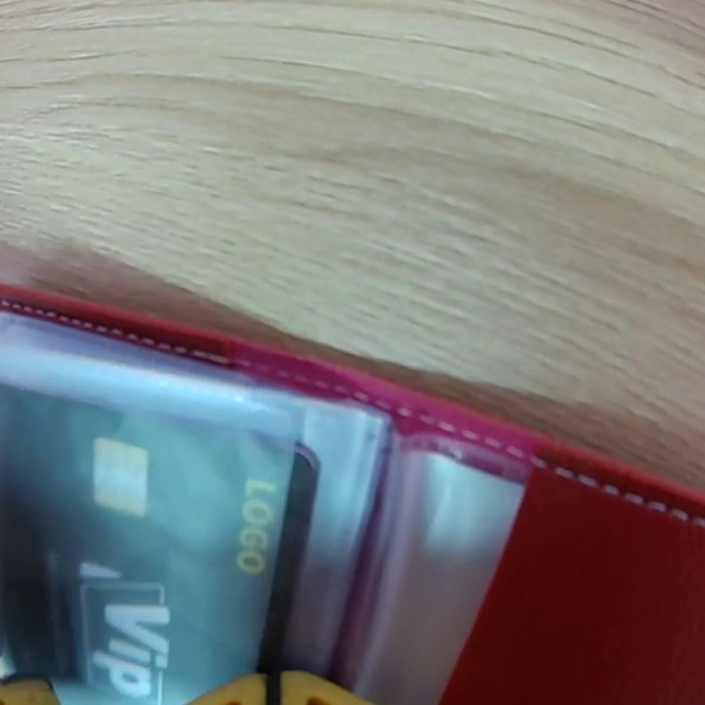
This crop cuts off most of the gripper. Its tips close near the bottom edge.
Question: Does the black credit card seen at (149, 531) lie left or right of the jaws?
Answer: left

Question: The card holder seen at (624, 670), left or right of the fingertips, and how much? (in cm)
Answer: 4.5 to the right

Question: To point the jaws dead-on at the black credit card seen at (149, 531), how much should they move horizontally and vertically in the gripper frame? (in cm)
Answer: 2.0 to the left; 2.8 up

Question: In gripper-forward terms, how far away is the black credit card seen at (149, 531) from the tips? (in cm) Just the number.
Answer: 1.1

